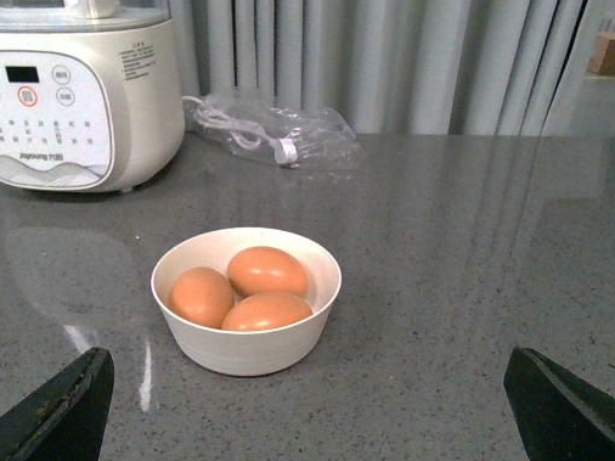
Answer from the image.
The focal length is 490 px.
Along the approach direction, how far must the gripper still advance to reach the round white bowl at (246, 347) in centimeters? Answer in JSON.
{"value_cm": 12.8}
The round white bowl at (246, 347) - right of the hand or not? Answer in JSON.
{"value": false}
